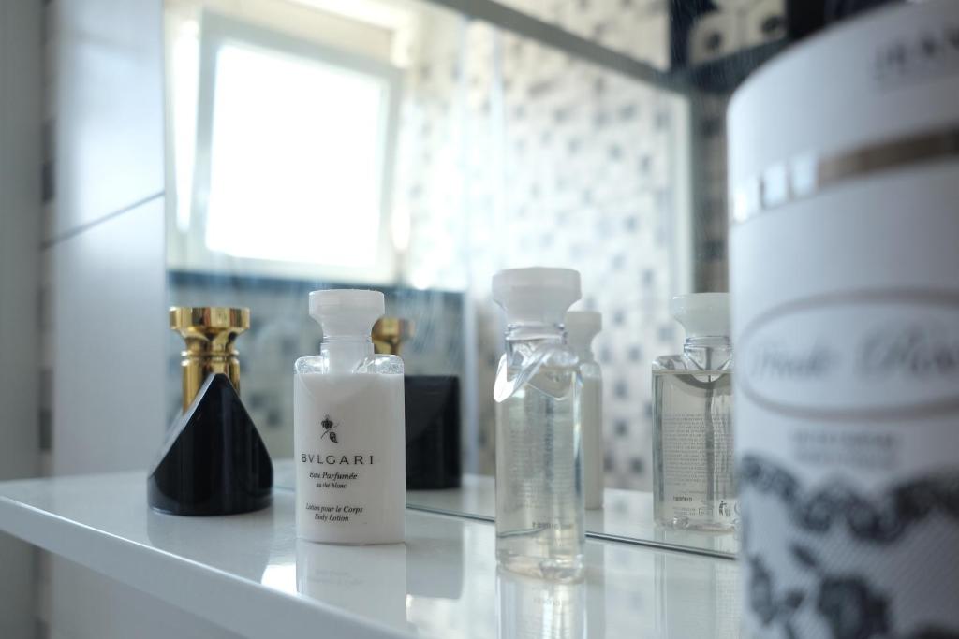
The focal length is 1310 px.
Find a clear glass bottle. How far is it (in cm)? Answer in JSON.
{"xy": [539, 429], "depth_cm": 46.9}
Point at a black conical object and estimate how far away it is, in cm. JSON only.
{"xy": [212, 457], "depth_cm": 61.2}
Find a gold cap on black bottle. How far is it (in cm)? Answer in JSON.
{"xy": [208, 344], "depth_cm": 65.5}
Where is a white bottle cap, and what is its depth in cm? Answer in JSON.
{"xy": [536, 293], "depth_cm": 46.7}
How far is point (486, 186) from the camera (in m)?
0.641
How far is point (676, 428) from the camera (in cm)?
53.1
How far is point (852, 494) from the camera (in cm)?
32.8
